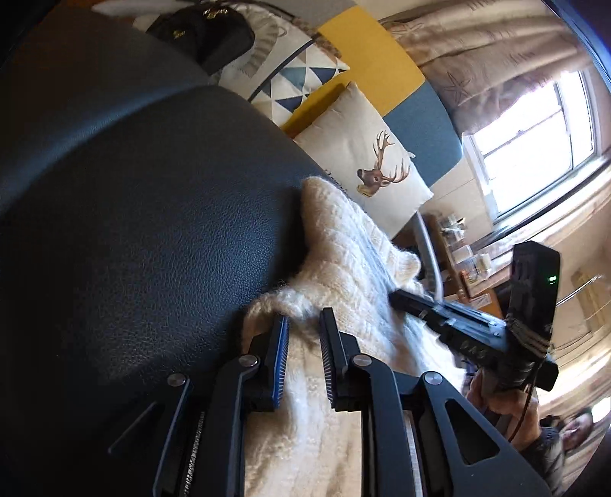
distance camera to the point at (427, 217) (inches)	48
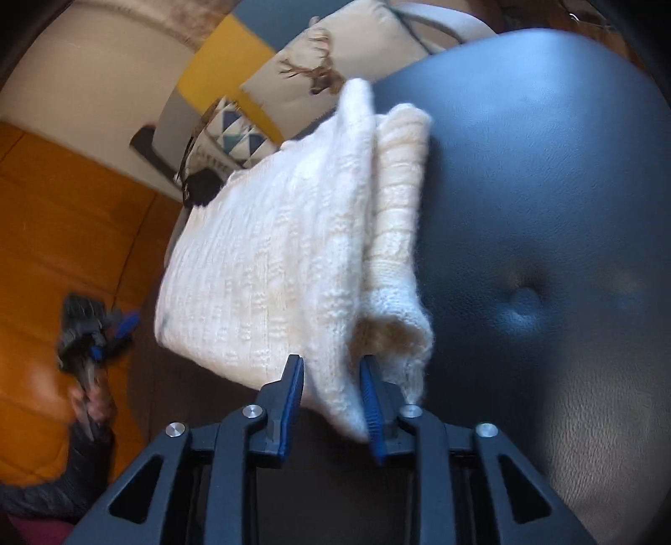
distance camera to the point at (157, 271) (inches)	50
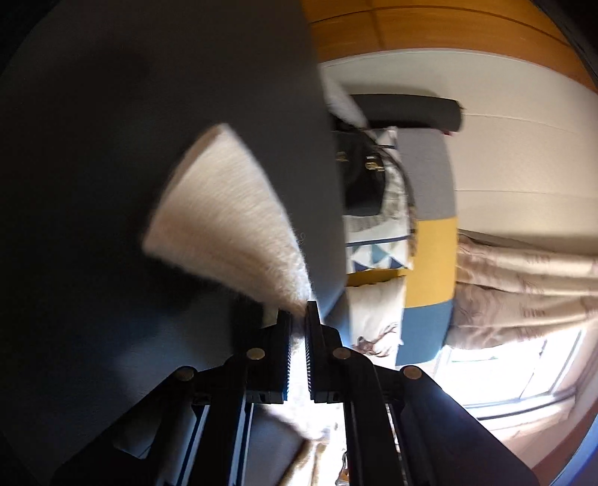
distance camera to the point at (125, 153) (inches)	3
